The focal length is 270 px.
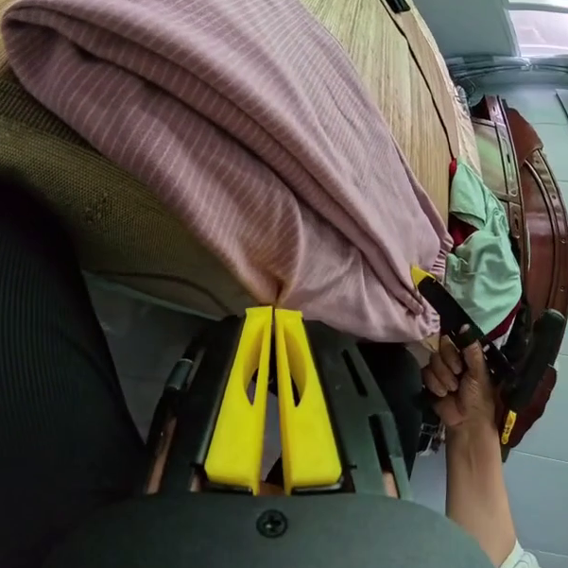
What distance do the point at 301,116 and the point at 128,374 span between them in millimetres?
737

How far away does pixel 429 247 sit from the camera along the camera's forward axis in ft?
1.356

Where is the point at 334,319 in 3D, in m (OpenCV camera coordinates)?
(0.052, 0.036, 0.270)

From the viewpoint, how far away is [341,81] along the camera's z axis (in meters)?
0.219

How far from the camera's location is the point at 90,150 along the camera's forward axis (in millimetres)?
106

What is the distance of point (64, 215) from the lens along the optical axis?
132 millimetres

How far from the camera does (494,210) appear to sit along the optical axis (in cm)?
75.0

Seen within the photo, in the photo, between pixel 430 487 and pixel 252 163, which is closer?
pixel 252 163

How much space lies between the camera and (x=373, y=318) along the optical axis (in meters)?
0.301

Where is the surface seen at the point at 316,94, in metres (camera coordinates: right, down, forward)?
(0.027, -0.154, 0.190)

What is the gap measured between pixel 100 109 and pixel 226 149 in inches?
2.74

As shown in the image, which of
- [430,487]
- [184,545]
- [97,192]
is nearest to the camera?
[184,545]

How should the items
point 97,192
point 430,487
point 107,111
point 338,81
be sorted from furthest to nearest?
point 430,487 → point 338,81 → point 97,192 → point 107,111

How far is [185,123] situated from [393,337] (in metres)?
0.351

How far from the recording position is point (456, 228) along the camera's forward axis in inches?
30.57

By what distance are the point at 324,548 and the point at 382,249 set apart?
0.262 meters

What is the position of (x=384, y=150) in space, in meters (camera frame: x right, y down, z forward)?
(0.120, -0.161, 0.291)

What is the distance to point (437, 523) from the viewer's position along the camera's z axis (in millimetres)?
39

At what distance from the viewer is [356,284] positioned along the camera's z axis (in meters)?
0.267

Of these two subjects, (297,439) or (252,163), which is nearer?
(297,439)

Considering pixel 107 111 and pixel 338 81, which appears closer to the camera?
pixel 107 111

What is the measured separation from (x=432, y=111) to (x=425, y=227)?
0.595 meters

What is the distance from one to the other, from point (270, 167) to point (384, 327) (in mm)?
246
